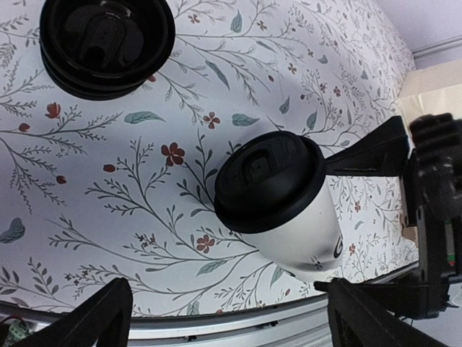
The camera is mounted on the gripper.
1. how much sideways and how much vertical for the gripper to target the takeout coffee at <278, 202>
I need it in centimetres.
2.8 cm to the right, then 0.8 cm up
2. For this image, determine the depth of the takeout coffee at <278, 202>. I need it in centimetres.
14.2 cm
